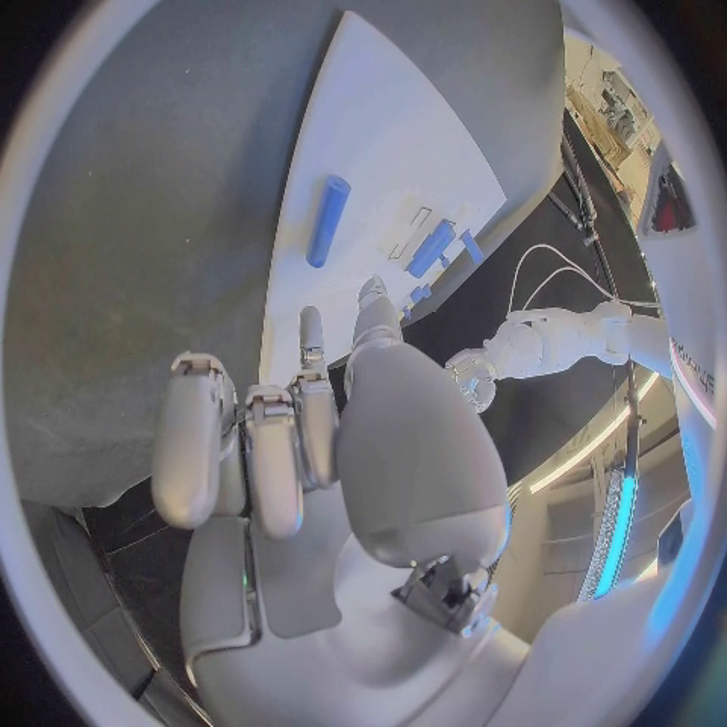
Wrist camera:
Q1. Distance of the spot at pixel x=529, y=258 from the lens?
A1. 541 mm

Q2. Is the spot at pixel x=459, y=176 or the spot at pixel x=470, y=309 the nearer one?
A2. the spot at pixel x=459, y=176

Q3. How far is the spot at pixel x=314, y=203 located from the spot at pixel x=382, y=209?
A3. 64 mm

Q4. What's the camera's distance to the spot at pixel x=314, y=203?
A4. 107 mm

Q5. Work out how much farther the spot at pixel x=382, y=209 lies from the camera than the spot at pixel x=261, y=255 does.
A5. 30 mm

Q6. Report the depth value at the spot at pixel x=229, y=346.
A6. 164 mm

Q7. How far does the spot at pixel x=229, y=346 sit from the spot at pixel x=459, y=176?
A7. 255 mm

